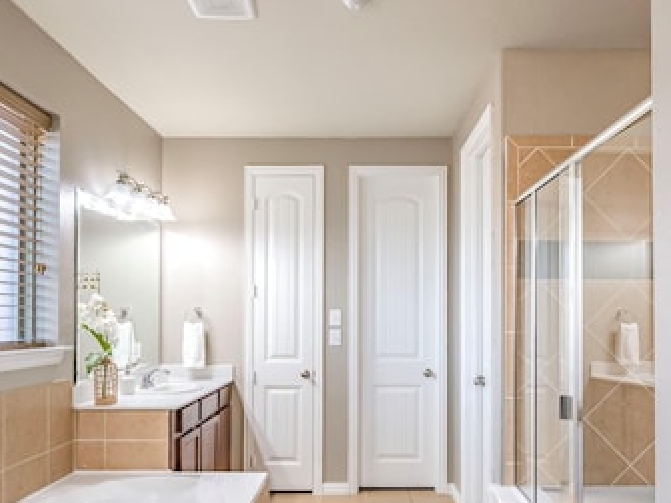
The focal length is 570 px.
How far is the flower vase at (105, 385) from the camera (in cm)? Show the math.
Edge pixels: (104, 360), (107, 405)
Actual size: about 22.4 cm
Size in the image = sqrt((107 - 104)^2 + (405 - 360)^2) = 45 px
Distance = focal length * actual size / size in the image = 570 * 22.4 / 45 = 283.7 cm
